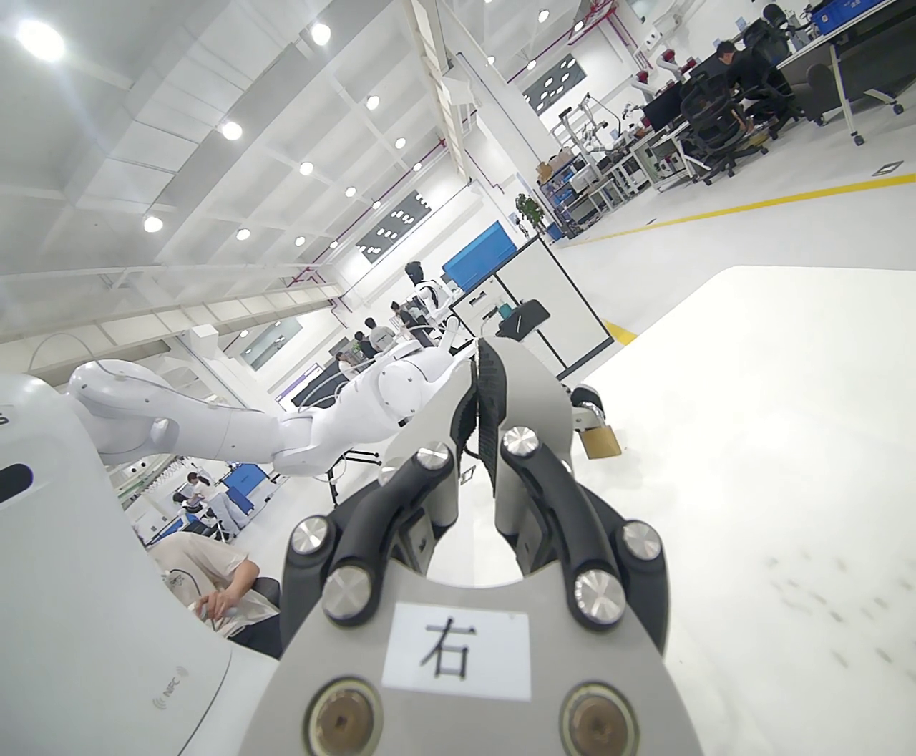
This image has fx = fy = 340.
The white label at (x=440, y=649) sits 5.0 cm from the camera.
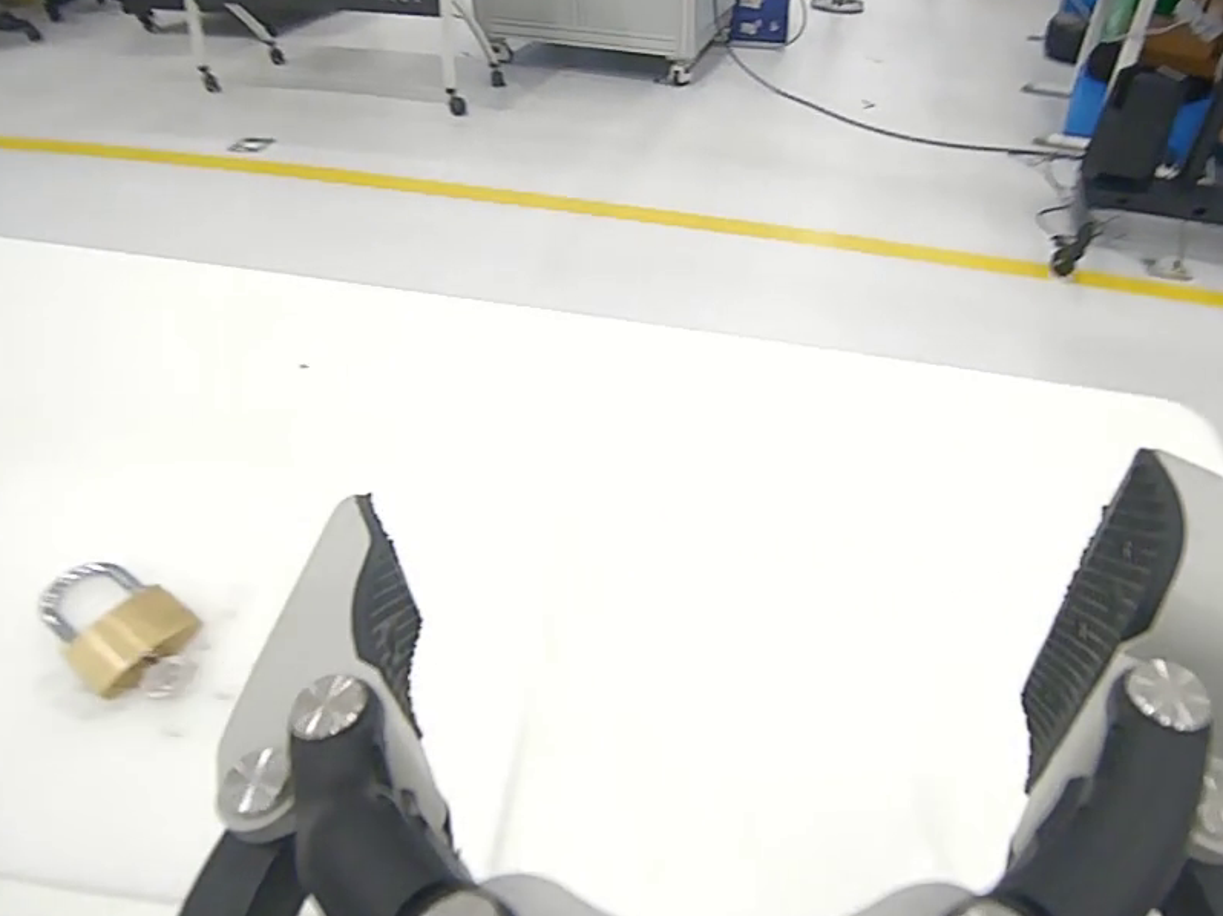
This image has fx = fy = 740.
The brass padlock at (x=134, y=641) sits 29.9 cm from the camera.
